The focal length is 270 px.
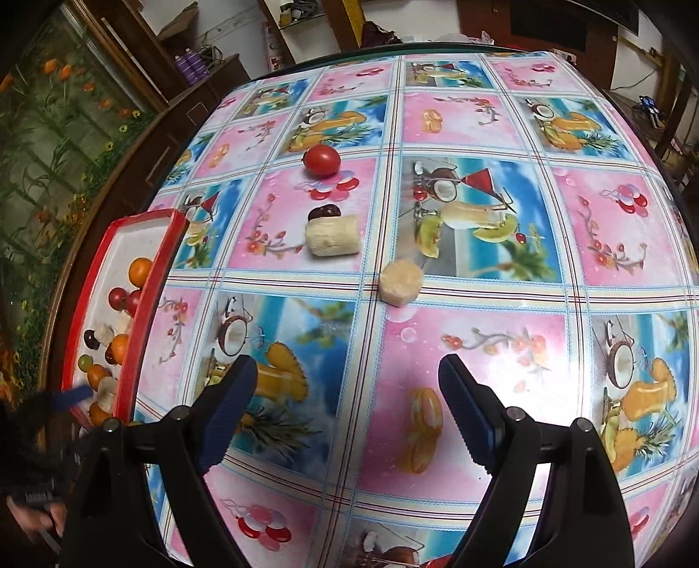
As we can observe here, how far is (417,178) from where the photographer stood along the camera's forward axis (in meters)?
0.211

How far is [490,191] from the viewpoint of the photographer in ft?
0.615

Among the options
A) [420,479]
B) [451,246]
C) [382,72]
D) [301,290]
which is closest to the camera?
[420,479]

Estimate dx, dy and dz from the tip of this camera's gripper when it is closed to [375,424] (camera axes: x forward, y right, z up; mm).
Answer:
(18, 16, -45)

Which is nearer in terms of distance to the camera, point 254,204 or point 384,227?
point 384,227

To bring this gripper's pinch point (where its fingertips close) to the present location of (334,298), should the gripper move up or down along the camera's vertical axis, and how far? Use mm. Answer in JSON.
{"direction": "up", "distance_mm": 29}

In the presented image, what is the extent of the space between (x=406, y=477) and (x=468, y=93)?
40.1 cm

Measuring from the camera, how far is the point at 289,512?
0.133 metres

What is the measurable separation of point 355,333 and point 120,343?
24.5 centimetres

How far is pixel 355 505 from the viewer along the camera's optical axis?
0.127 meters

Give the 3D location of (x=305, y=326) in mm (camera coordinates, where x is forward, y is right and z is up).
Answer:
(186, -29, -27)

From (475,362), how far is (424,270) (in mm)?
70

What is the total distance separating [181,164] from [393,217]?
38.3cm

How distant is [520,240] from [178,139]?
1.467 m

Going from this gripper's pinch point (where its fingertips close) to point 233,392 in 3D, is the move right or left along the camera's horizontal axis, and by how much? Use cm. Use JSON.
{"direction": "left", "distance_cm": 4.2}

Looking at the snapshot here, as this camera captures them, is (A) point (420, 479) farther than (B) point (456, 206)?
No

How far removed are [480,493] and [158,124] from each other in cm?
149.8

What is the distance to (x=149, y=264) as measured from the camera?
0.813 feet

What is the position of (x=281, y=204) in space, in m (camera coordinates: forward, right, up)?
(0.244, -0.062, 0.080)

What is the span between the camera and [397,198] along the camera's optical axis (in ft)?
0.682

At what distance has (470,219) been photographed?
18.3cm

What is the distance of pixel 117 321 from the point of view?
0.252 meters

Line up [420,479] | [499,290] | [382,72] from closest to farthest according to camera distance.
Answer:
[420,479], [499,290], [382,72]

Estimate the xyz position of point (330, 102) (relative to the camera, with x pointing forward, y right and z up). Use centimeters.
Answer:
(31.5, -2.2, 26.4)

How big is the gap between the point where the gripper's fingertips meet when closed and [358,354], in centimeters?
3.9

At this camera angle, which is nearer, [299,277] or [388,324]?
[388,324]

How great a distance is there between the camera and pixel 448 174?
0.673 feet
